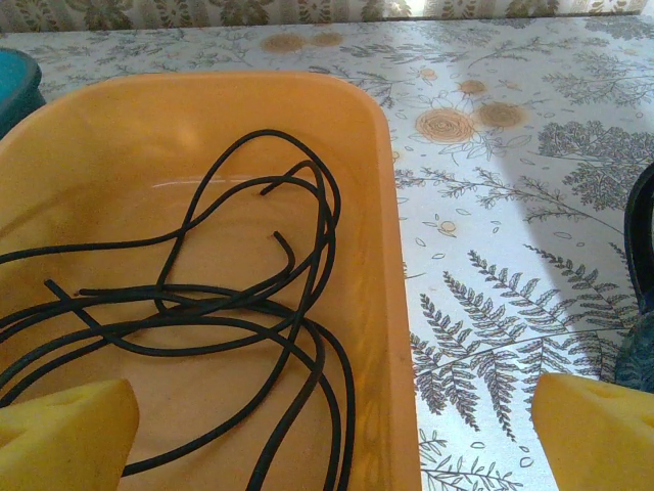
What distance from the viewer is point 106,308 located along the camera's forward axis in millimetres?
182

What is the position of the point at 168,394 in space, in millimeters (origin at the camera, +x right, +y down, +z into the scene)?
(-65, 60, 160)

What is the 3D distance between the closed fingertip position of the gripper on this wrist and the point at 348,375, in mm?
61

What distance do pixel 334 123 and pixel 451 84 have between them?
155 mm

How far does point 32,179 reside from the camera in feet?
0.577

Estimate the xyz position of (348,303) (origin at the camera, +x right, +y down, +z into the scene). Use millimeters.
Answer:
(9, 26, 180)

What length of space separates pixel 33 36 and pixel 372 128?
0.417 m

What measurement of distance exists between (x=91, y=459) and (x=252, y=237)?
0.140 meters

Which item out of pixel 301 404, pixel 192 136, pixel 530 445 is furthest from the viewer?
pixel 192 136

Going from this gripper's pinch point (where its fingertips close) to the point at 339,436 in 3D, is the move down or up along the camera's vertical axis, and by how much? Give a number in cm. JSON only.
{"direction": "down", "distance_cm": 3.3}

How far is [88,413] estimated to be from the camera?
0.252ft

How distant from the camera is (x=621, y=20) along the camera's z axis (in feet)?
1.186

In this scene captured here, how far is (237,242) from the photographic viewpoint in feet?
0.680

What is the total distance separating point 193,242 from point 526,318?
0.166m

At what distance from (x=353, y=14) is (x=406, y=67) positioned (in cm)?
11.5

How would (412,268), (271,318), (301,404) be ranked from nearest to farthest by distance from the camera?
(301,404) → (271,318) → (412,268)

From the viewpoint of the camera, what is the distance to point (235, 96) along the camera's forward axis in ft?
0.668

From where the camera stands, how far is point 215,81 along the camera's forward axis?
199 millimetres

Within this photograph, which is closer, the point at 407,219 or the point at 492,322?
the point at 492,322

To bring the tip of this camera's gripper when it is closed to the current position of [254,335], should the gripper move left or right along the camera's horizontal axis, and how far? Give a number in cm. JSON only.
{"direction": "left", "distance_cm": 3.3}

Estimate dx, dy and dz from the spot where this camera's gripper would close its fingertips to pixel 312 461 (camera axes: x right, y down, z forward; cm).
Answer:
(-0.8, 4.2, 4.9)

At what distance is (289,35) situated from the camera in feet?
1.215

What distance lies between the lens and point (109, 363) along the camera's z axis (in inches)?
6.61

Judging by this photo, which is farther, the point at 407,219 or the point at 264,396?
the point at 407,219

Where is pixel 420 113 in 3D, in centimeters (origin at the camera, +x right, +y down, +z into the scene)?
(6.4, -9.4, 28.3)

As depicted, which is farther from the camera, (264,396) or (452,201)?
(452,201)

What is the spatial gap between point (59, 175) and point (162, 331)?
0.093 metres
